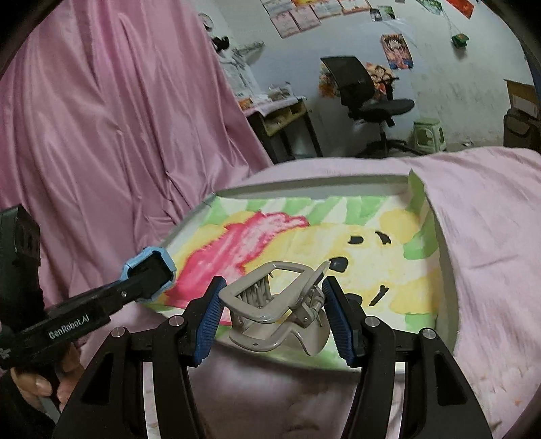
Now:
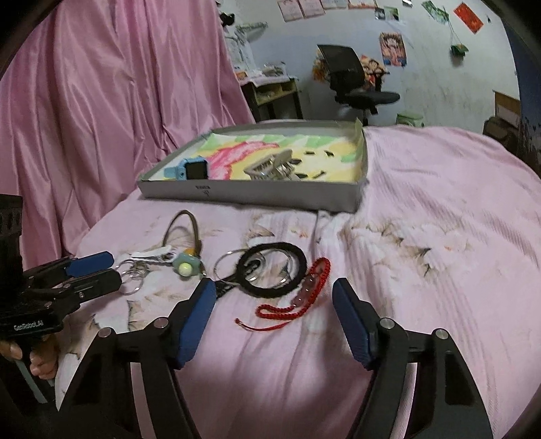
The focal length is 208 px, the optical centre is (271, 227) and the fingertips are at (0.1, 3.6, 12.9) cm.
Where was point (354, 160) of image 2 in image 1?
[423, 255]
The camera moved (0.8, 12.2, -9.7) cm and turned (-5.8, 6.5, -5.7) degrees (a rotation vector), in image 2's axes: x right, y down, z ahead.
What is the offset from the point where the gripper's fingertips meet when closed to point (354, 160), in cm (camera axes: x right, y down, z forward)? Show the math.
In image 1: (423, 255)
Lens distortion: too large to triangulate
Depth ≈ 27.6 cm
Right of the camera ≈ 12.0 cm
Down from the camera ≈ -9.9 cm
From the fingertips = (right, down, depth) − fingertips = (12.0, -9.9, 27.6) − (0.1, 3.6, 12.9) = (11.9, -13.5, 14.7) cm
Between the fingers? no
